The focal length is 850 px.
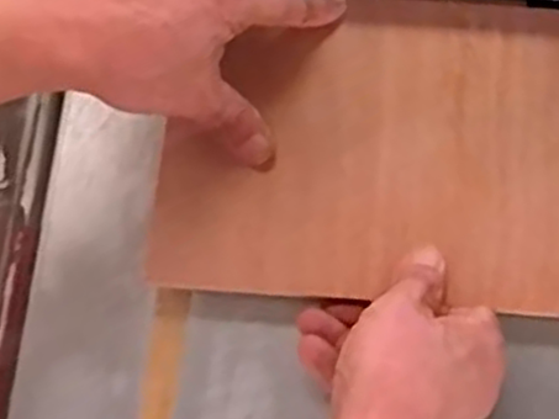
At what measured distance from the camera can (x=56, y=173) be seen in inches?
20.08

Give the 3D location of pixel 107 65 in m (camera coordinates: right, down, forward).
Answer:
(-0.078, -0.066, 0.395)

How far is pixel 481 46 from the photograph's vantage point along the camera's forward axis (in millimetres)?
474

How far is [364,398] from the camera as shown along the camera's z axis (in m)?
0.37

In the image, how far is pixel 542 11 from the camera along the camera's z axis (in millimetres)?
476

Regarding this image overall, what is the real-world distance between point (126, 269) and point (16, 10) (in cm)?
16.6

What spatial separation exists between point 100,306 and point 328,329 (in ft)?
0.43

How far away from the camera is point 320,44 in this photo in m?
0.48

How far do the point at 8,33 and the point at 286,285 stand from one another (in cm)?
18.9

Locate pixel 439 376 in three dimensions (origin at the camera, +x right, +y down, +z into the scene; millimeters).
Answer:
(72, 75, 378)

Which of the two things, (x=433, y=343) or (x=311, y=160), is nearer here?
(x=433, y=343)

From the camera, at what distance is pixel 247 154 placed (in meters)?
0.47

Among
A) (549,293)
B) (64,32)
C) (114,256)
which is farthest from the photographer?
(114,256)

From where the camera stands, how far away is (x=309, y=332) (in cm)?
45.5

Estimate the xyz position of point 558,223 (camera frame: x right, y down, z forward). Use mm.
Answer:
(152, 8, 448)

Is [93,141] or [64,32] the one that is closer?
[64,32]

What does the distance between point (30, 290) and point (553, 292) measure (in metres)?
0.29

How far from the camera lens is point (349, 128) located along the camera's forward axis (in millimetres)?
470

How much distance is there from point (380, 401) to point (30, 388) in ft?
0.70

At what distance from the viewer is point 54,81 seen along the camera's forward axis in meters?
0.39

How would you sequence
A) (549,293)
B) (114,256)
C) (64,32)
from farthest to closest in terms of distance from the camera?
(114,256), (549,293), (64,32)

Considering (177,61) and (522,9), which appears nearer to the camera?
(177,61)

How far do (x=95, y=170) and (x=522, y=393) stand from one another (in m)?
0.28
